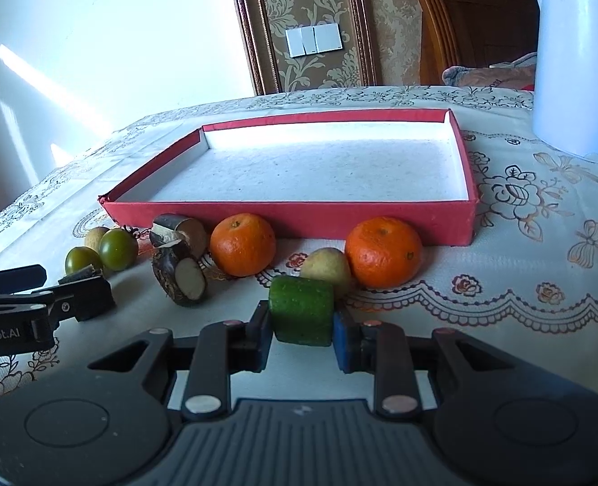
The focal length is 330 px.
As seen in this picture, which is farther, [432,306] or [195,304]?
[195,304]

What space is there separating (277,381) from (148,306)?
0.111 m

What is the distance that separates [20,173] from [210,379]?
1225 mm

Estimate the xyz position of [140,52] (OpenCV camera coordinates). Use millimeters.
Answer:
(-476, -562, 800)

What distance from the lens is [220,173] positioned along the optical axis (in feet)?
1.176

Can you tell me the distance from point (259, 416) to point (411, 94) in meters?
0.574

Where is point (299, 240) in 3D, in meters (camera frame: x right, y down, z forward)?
(0.000, -0.002, 0.232)

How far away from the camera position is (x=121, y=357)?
2.93 inches

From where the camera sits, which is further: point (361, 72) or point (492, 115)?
point (361, 72)

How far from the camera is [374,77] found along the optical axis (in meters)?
1.034

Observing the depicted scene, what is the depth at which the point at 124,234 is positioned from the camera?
0.795 feet

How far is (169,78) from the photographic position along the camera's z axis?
0.875 meters

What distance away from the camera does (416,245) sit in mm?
174

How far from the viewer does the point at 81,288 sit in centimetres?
18.8

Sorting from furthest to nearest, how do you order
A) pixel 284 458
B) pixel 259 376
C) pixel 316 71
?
pixel 316 71 > pixel 259 376 > pixel 284 458

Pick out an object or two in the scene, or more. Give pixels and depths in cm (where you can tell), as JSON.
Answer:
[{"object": "shallow red tray", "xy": [312, 220], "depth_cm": 21.7}, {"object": "pale blue kettle", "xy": [595, 54]}]

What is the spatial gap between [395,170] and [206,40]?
0.841 m

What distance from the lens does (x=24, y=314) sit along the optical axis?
13.0 centimetres
